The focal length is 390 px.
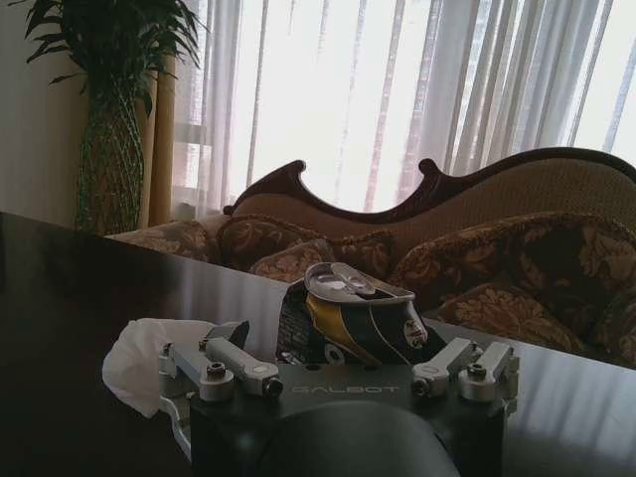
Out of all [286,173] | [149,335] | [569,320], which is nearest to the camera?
[149,335]

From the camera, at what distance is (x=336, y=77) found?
2.144 meters

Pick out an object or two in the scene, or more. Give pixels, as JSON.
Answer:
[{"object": "crushed dark can", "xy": [360, 320]}]

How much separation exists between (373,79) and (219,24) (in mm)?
1014

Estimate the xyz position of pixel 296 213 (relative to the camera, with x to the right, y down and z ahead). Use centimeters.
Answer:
(-7.2, -11.9, 166.2)

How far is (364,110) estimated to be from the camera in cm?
212.8

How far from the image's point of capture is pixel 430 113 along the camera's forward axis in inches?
79.82

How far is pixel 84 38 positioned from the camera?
5.552 ft

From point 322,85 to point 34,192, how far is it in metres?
1.858

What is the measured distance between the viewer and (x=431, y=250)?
4.316 ft

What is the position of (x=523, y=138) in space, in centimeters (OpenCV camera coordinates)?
(104.3, -51.0, 191.9)

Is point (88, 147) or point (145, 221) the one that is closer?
point (88, 147)

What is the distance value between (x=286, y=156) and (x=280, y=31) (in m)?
0.703

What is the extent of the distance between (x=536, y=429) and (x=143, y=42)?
2.054 metres

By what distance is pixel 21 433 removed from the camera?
0.636ft

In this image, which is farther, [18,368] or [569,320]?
[569,320]

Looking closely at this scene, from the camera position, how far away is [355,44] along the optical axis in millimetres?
2083

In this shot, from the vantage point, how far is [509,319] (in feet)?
3.525
